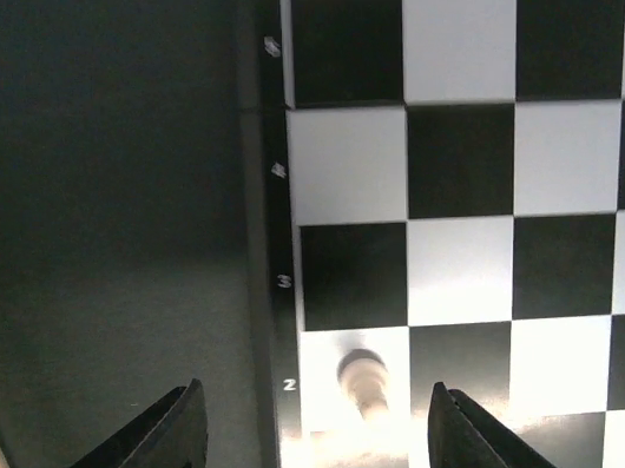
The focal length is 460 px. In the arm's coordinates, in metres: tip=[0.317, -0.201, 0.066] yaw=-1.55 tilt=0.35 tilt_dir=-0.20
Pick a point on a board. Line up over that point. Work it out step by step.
Board: pixel (478, 160)
Spot straight below the gripper: (309, 349)
Gap right in the picture ≈ 0.048 m
Gap up in the picture ≈ 0.055 m
Picture right, in the arm's axes = (cos(yaw), sin(yaw)) = (cos(-1.55), sin(-1.55)) = (0.021, -1.000)
Picture up, in the arm's axes = (-sin(yaw), cos(yaw)) = (1.000, 0.021)
Move = gap right * picture right + gap up * picture up = 0.048 * (0.021, -1.000) + 0.055 * (1.000, 0.021) = (0.056, -0.047) m
New position = tip + move = (0.317, -0.201) + (0.056, -0.047) = (0.373, -0.248) m
Length of the move = sqrt(0.056^2 + (-0.047)^2) = 0.073 m
Already lined up (within 0.02 m)? 0.073 >= 0.02, so no
